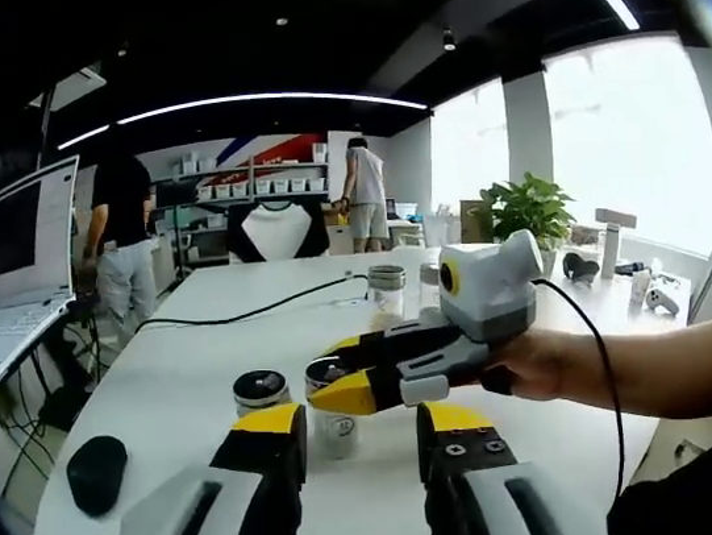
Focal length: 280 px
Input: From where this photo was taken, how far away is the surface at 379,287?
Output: ~37.8 cm
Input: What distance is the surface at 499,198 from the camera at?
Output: ~93.3 cm
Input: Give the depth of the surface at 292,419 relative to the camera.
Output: ~9.3 cm
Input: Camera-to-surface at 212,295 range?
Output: ~67.5 cm
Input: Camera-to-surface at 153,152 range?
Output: ~405.7 cm
